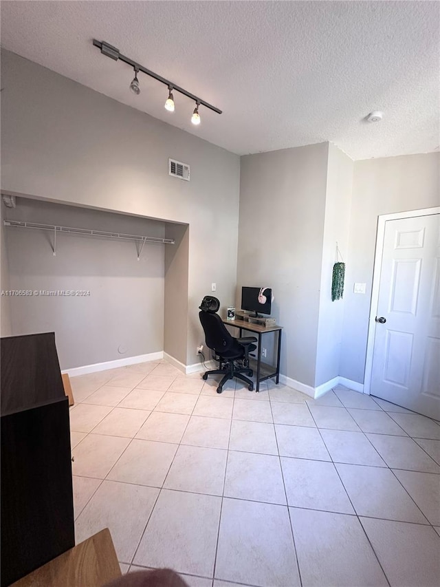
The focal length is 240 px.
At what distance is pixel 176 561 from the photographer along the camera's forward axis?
1.21 metres

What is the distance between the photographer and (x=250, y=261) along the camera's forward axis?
342 centimetres

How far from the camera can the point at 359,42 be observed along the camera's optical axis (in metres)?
1.54

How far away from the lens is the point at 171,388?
2.91 m

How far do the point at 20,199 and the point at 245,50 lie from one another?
2524 millimetres

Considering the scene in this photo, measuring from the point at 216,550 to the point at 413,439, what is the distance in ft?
6.44

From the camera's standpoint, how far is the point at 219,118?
2.50m

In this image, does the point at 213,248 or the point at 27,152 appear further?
the point at 213,248

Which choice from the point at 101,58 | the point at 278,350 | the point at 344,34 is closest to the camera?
the point at 344,34

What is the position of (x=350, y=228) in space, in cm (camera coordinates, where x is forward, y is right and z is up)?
(301, 162, 80)

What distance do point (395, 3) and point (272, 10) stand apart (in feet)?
2.15

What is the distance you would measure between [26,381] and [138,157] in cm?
250

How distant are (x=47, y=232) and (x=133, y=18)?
7.09 feet

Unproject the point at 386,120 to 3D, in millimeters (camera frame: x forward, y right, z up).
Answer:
(2217, 1512, 1571)

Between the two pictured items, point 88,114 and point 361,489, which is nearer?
point 361,489

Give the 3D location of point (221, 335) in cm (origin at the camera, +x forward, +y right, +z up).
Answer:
(277, 2, -48)

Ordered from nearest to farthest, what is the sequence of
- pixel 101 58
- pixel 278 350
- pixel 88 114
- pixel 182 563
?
1. pixel 182 563
2. pixel 101 58
3. pixel 88 114
4. pixel 278 350

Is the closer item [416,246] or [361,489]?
[361,489]

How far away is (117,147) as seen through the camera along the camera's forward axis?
2428mm

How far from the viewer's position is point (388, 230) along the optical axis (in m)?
2.75

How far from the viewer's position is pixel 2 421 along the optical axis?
0.57 meters

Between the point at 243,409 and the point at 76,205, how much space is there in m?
2.58

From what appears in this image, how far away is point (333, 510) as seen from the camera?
4.91 feet
